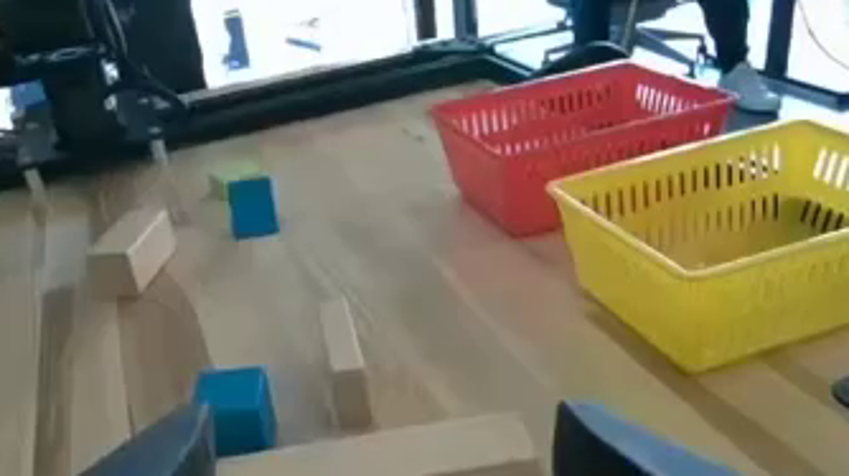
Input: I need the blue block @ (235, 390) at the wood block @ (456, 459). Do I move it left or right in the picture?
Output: right
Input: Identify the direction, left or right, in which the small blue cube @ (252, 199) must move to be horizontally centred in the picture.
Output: right
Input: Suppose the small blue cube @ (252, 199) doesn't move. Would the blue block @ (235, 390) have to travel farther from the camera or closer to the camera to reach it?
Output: farther
